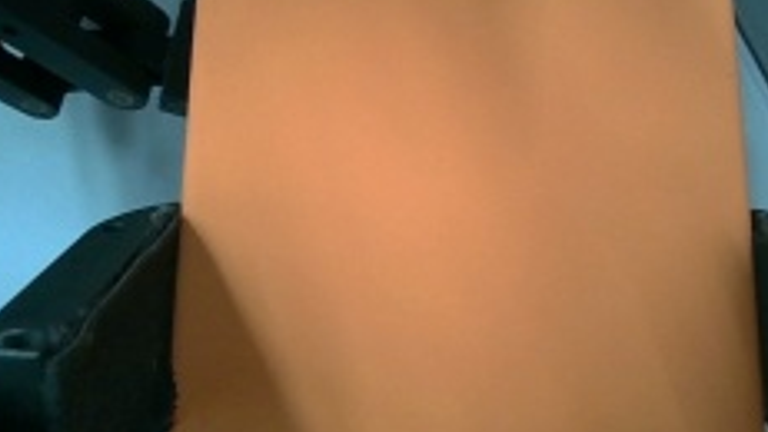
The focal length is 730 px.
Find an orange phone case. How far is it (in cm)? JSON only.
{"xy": [470, 367], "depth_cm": 7.9}
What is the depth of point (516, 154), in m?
0.083
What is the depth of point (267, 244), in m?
0.082
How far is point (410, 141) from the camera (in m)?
0.083
